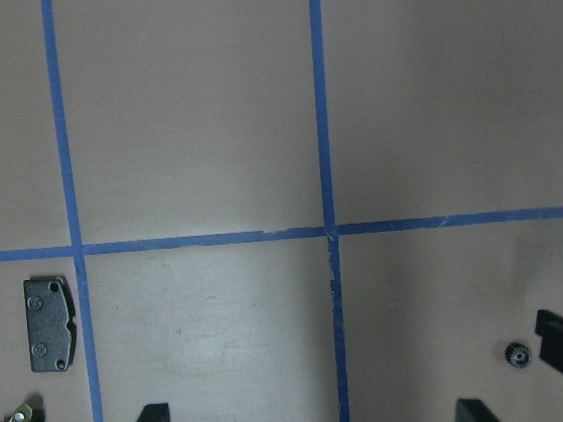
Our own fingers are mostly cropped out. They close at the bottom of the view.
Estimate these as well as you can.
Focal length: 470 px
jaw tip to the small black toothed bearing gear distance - 14.1 inches.
